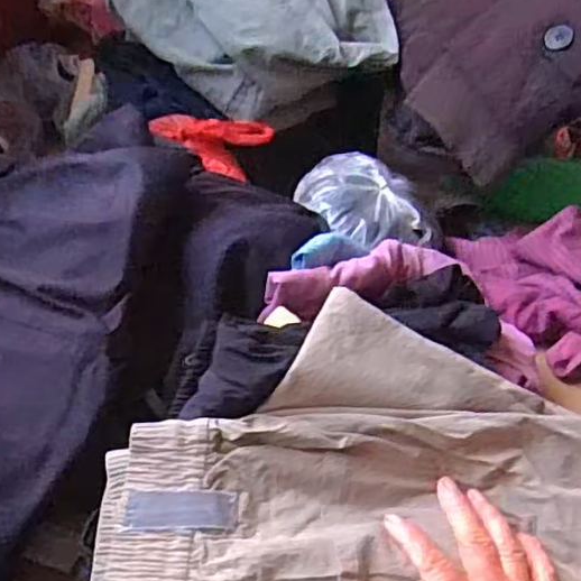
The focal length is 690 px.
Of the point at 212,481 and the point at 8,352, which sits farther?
the point at 8,352

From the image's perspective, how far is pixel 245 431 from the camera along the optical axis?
0.414 meters

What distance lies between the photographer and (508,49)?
26.35 inches

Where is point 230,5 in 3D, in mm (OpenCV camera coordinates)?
(-63, -303, 752)

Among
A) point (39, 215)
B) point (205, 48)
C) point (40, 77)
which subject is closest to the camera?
point (39, 215)

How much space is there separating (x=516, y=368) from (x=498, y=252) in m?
0.213

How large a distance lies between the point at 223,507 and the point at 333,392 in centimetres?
9.5

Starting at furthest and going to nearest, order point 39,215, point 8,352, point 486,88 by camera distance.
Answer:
point 486,88
point 39,215
point 8,352

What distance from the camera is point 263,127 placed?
75.6 cm

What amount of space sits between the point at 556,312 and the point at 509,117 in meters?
0.191

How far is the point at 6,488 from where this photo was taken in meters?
0.438

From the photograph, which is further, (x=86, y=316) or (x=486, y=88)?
(x=486, y=88)

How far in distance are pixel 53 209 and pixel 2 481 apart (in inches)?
7.81

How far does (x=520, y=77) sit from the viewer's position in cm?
65.3

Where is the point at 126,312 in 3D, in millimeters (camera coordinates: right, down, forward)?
(-112, 15, 478)

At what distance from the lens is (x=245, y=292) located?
0.526 m

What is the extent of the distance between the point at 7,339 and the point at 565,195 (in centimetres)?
65.0

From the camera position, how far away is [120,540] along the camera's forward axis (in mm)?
388

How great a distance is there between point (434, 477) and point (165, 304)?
228 mm

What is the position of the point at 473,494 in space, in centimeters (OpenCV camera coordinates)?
(12.1, 13.5, 44.7)

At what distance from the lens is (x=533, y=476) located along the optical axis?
446 mm

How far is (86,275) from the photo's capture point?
0.485 m

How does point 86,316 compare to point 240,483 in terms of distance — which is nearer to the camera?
point 240,483
